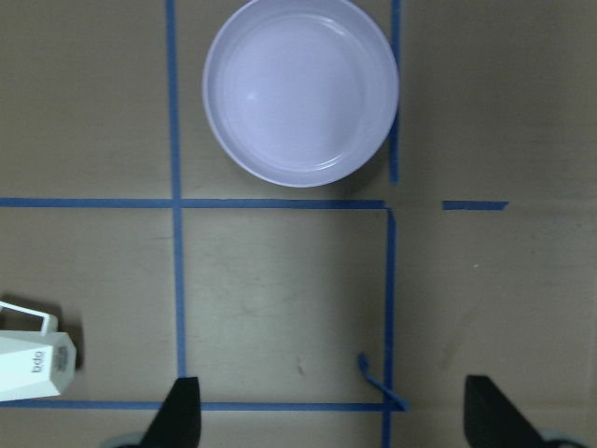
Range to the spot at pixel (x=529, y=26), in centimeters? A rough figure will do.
47 cm
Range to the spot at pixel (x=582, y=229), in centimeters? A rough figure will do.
49 cm
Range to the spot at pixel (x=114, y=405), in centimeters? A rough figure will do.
51 cm
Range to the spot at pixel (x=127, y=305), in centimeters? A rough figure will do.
49 cm
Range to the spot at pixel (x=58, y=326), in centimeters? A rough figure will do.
50 cm
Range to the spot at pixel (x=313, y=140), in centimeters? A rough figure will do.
47 cm
